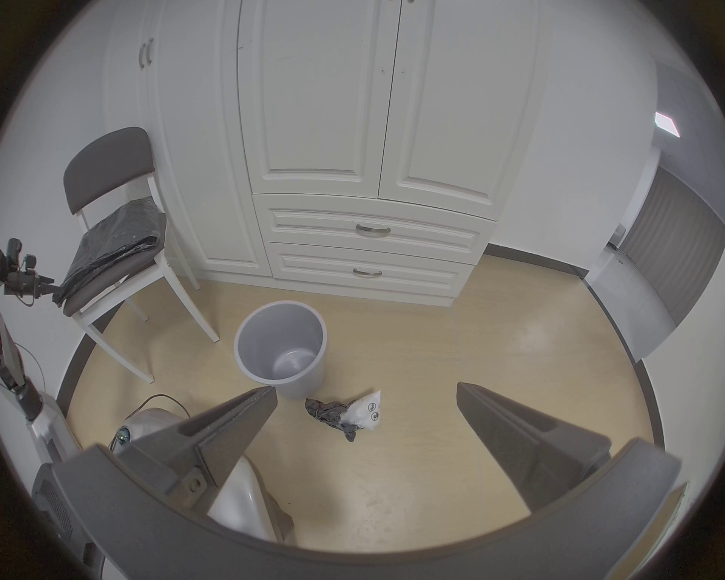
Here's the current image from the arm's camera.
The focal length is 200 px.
> Give me the depth of the point at (367, 352). Answer in cm. Return JSON.
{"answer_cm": 68.8}
> How much distance separates the camera from the point at (525, 387)? Answer in cm. Return JSON.
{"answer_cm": 59.6}
> In this picture, how far from the camera is the point at (367, 193)? Answer in cm. Return JSON.
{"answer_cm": 52.8}
> How far is it from the point at (500, 226) over to the point at (233, 258)? Answer in cm. Return JSON.
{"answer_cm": 150.4}
> Please determine how far apart the point at (525, 387) and the point at (367, 352) are. Answer in cm. Return JSON.
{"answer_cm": 66.3}
> Kindly provide the distance between the point at (466, 343) and the point at (312, 256). Answer in cm. Return JSON.
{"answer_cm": 70.7}
> Assess if the point at (466, 343) is at a larger distance from the camera than the point at (500, 226). Return JSON.
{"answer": false}
> How far from the camera would you say the point at (312, 256) is? Answer in cm. Return JSON.
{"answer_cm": 70.7}
